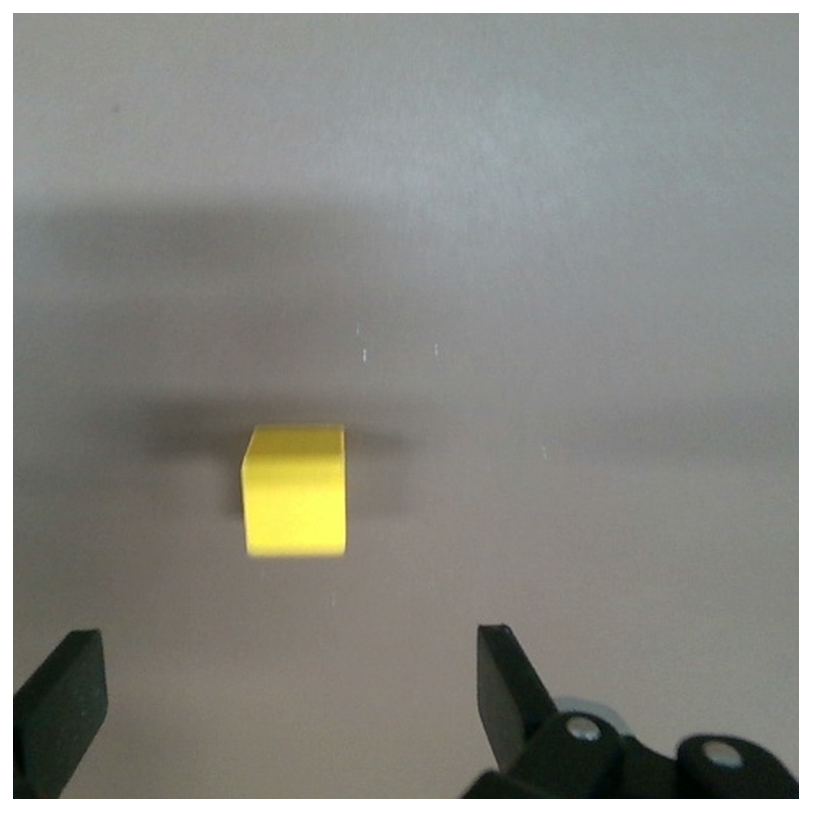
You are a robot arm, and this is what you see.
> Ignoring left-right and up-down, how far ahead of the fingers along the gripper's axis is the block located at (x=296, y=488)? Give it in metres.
0.138m.
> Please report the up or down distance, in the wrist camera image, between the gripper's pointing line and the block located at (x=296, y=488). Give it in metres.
Go 0.006m up.
